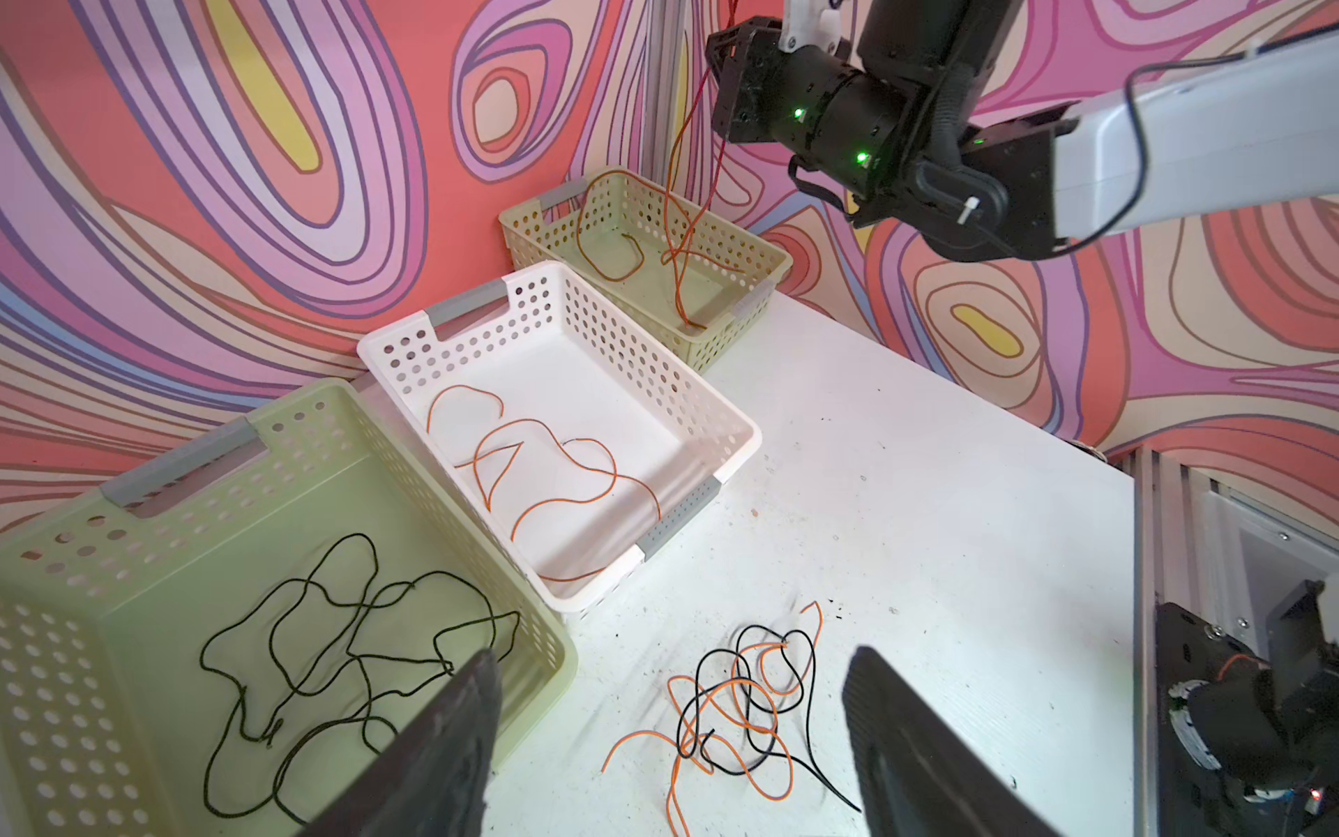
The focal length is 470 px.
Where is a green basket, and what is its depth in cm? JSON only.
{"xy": [150, 562], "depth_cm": 32.9}
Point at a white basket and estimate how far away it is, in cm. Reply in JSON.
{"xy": [579, 370], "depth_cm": 51.4}
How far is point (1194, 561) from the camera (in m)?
0.465
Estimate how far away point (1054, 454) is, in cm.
53.1
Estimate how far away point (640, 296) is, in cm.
61.1
